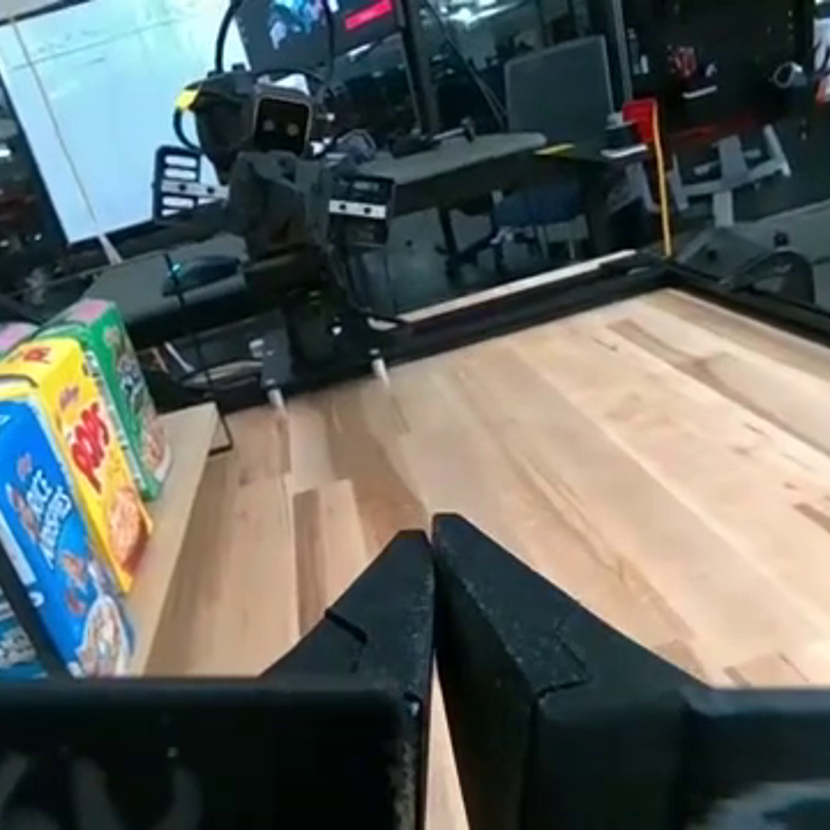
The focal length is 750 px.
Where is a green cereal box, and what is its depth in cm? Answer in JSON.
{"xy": [86, 314], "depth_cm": 47.7}
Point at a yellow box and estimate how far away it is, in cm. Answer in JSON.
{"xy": [40, 372], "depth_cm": 35.5}
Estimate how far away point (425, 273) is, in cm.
358.9
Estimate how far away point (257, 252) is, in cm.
70.0
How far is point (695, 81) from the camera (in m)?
2.332
